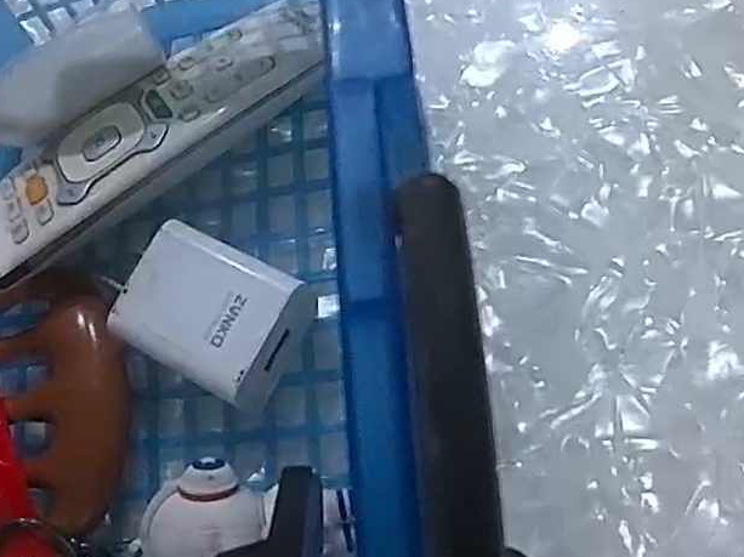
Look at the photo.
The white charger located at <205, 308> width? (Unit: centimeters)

About 3.5cm.

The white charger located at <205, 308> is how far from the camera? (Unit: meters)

About 0.188m.

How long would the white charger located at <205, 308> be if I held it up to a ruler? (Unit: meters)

About 0.049m.

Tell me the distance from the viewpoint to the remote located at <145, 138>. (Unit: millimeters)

About 210mm.

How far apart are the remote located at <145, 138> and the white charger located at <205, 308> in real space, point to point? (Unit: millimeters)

About 59mm.

